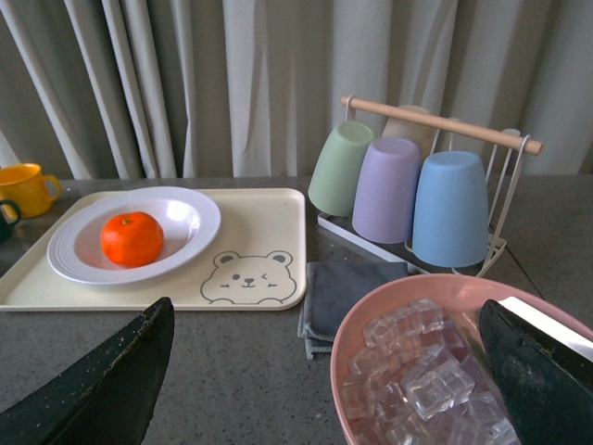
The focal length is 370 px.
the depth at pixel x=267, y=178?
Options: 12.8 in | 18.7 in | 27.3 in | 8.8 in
27.3 in
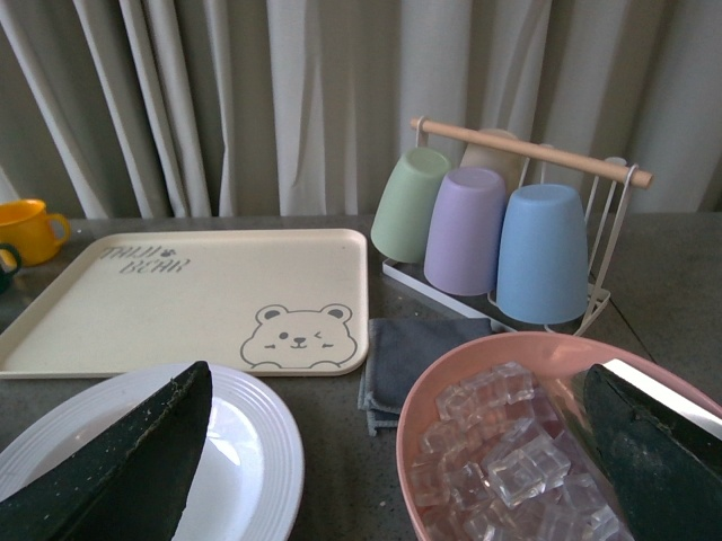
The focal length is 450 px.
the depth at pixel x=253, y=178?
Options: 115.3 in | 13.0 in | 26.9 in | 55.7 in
26.9 in
